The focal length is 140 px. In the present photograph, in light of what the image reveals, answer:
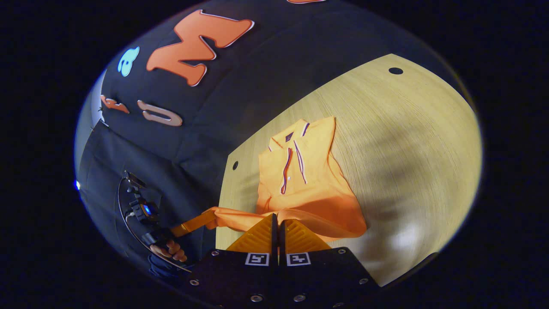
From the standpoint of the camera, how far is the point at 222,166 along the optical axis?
33.84 inches

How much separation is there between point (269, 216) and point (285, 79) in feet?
1.52

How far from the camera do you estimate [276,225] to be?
0.11 m

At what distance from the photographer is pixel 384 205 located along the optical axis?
0.17 meters

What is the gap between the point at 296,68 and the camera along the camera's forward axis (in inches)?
14.15

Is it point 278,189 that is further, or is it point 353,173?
point 278,189

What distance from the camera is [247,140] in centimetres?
70.4

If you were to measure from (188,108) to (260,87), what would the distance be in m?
0.32

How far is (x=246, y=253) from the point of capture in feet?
0.22

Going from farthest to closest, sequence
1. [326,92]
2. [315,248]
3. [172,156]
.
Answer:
[172,156] > [326,92] > [315,248]

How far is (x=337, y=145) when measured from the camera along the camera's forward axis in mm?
302

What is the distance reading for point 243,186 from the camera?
539mm

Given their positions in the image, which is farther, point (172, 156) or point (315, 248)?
point (172, 156)

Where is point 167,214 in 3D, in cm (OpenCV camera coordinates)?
(-89.1, 53.0, 77.7)

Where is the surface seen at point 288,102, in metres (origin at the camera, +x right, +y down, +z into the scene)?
(0.051, -0.250, 0.509)

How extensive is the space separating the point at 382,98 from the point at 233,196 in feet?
2.18

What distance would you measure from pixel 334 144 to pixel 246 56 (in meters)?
0.39
